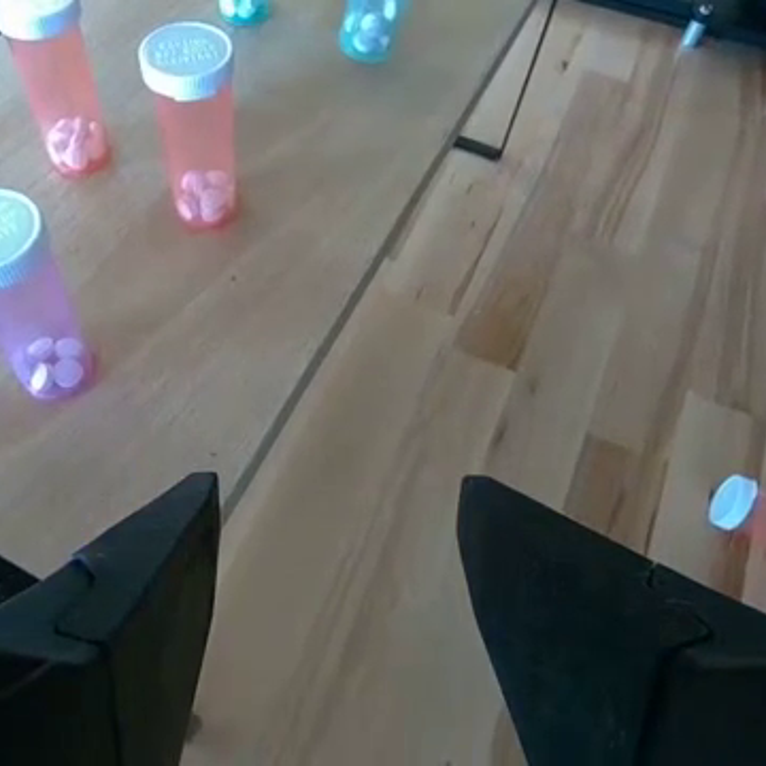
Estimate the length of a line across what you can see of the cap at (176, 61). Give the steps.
Real span ≈ 2.6 cm
Endpoints: (139, 61), (232, 61)
Span in pixels = 232 − 139 = 93 px
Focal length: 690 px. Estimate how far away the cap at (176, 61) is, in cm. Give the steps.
Distance from the camera = focal length × real span / span in pixels = 690 × 2.6 / 93 = 19.3 cm
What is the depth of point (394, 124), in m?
0.267
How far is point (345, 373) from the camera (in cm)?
38.1
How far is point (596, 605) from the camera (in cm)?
6.9
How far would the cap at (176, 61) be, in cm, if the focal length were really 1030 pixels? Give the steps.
Distance from the camera = focal length × real span / span in pixels = 1030 × 2.6 / 93 = 28.8 cm
